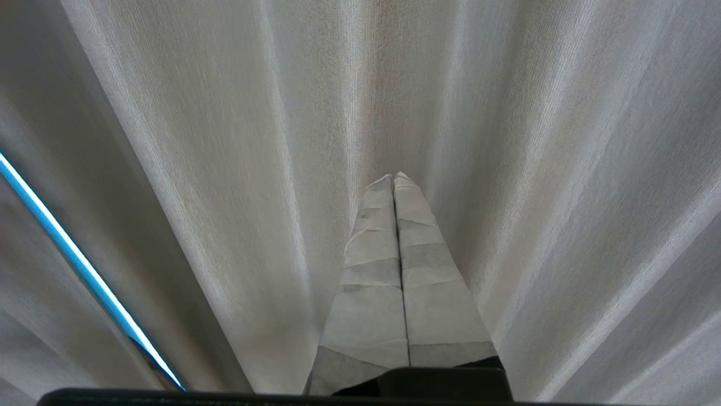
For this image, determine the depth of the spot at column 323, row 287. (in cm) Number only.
58.0
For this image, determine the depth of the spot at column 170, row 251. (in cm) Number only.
51.2
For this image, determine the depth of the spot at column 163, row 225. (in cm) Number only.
48.4
